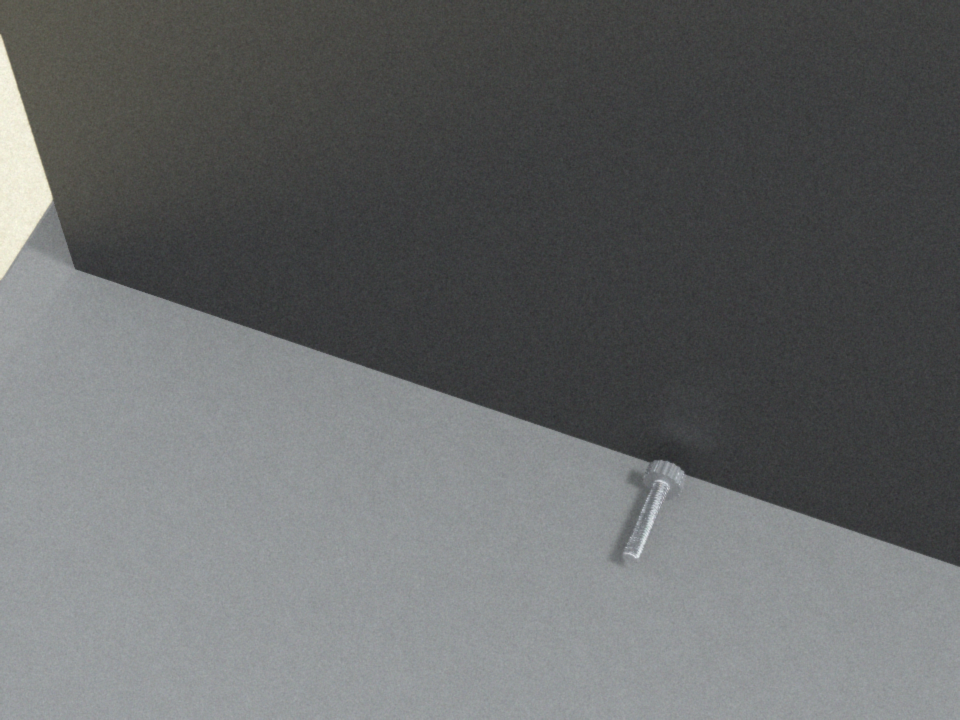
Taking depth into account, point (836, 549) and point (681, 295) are 2 in apart.
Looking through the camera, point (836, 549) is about 10 in away.
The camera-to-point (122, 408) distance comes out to 10 in.
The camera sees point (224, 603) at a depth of 9 in.
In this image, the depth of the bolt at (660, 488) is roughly 10 in.
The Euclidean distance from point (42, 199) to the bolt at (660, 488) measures 39 in.
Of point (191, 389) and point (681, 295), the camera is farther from point (191, 389).
